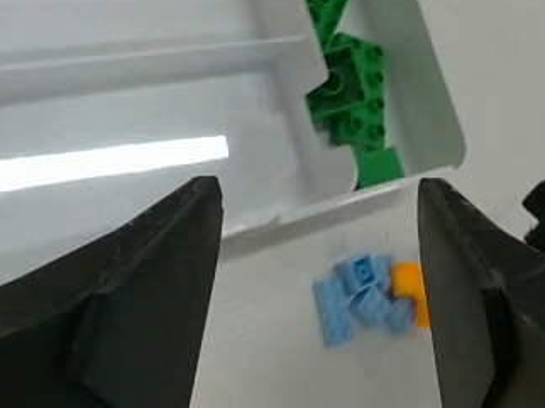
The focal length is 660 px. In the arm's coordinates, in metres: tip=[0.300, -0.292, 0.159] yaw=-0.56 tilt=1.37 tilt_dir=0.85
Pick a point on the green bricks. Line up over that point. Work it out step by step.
Green bricks: pixel (347, 70)
Where the gripper would land: (101, 288)
Gap right in the picture ≈ 0.102 m
Gap up in the picture ≈ 0.121 m
Picture right, in the arm's axes = (cos(yaw), sin(yaw)) = (cos(-0.56), sin(-0.56)) = (0.847, -0.531)
Picture up, in the arm's axes = (-sin(yaw), cos(yaw)) = (0.531, 0.847)
Move = gap right × picture right + gap up × picture up = 0.102 × (0.847, -0.531) + 0.121 × (0.531, 0.847) = (0.151, 0.048) m
Goal = tip + move = (0.300, -0.292) + (0.151, 0.048) = (0.451, -0.244) m
Length of the move = √(0.151² + 0.048²) = 0.158 m
Already lined up (within 0.02 m)? 0.158 ≥ 0.02, so no
